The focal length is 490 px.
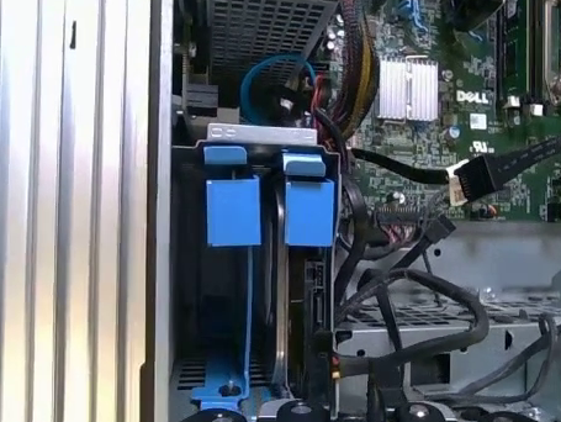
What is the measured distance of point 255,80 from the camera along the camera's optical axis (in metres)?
0.27

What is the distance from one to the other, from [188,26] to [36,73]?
0.18 metres

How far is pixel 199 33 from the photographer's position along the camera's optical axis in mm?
217

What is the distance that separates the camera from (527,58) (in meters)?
0.33

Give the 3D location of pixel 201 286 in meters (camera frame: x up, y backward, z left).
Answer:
(-0.052, -0.336, 0.054)

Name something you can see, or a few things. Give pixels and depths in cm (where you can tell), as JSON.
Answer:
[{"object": "black cable", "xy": [479, 174]}, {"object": "green circuit board", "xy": [533, 112], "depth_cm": 34.2}]

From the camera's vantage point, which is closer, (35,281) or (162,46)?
(162,46)

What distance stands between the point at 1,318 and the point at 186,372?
14.9cm

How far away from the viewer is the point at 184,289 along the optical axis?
1.093 feet

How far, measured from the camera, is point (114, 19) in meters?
0.34

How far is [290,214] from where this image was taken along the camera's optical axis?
195 mm

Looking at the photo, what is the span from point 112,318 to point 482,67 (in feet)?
1.05

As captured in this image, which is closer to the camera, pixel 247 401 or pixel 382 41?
pixel 247 401

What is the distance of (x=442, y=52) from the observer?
1.151 ft

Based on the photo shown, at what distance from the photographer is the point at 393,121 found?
340 millimetres

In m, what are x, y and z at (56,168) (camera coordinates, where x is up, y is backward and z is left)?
(0.028, -0.333, 0.149)

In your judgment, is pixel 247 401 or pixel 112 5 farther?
pixel 112 5

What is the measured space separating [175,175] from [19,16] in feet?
0.72
